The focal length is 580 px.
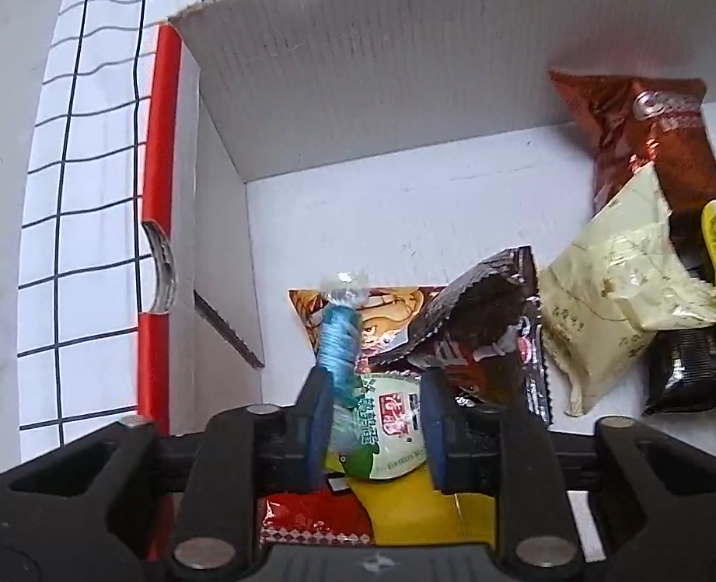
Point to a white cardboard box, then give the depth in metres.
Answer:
(382,52), 0.225 metres

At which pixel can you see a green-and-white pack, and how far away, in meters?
(378, 416), 0.185 meters

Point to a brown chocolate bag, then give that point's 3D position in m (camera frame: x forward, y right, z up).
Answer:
[483,323], at (0.163, 0.035, -0.010)

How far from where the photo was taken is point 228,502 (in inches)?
2.86

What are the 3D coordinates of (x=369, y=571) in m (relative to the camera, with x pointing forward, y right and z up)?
(0.060, 0.001, -0.032)

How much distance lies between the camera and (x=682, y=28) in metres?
0.22

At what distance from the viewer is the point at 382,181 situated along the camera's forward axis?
27.5 cm

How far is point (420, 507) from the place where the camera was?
0.17 m

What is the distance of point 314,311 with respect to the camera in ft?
0.74

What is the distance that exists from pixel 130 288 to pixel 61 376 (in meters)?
0.06

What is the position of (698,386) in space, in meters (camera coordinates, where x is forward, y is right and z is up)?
(0.189, 0.126, -0.038)

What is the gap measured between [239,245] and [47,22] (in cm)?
30.8

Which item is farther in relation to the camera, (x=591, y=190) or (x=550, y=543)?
(x=591, y=190)

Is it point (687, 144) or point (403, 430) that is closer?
point (403, 430)

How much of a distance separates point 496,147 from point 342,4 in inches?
4.37

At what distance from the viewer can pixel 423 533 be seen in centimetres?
16.8

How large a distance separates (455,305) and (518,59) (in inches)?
5.28

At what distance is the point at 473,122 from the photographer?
26.8cm

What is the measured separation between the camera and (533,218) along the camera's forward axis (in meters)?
0.26
